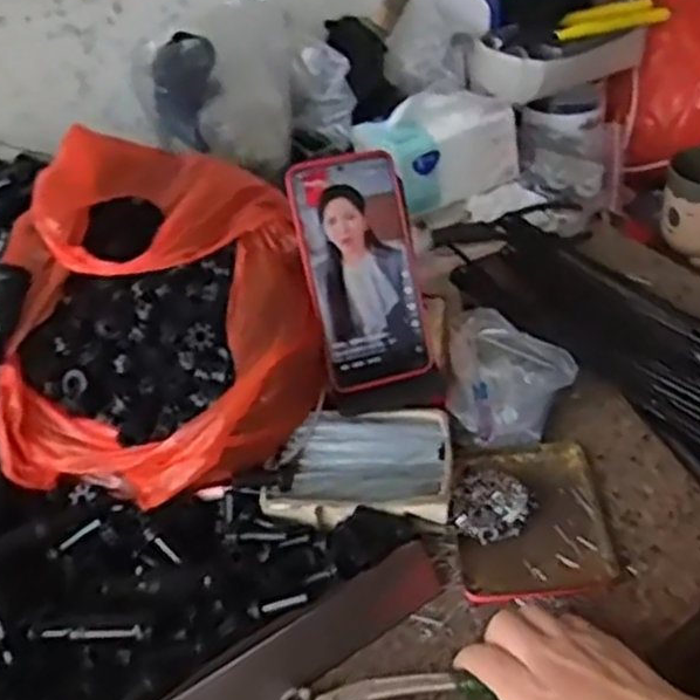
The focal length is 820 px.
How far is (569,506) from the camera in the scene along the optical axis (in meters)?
0.578

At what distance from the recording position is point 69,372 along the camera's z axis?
567mm

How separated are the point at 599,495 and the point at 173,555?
29.2 centimetres

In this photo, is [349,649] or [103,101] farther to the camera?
[103,101]

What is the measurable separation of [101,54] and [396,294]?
1.341 feet

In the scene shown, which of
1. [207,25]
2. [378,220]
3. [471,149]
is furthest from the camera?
[471,149]

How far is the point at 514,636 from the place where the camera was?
18.28 inches

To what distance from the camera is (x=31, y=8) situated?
2.426ft

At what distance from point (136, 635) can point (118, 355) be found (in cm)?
18.1

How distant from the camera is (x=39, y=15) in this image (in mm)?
747

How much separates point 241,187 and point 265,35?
0.687ft

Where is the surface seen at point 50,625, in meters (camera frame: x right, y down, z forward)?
(-0.168, 0.155, 0.503)

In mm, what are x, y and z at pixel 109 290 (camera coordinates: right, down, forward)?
(-165, -43, 591)

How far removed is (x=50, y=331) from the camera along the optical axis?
57.7 centimetres

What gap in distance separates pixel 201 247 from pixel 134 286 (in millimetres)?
56

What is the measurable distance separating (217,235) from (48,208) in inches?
4.50

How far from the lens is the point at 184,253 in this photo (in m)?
0.571

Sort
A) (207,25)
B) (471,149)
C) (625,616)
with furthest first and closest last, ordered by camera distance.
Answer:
(471,149) → (207,25) → (625,616)

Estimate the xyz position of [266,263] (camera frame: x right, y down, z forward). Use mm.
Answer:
(-56, -61, 577)

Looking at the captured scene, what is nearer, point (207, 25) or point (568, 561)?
point (568, 561)

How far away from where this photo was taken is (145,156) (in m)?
0.625

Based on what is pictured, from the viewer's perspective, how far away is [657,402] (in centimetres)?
61.5

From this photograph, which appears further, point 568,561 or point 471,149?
point 471,149
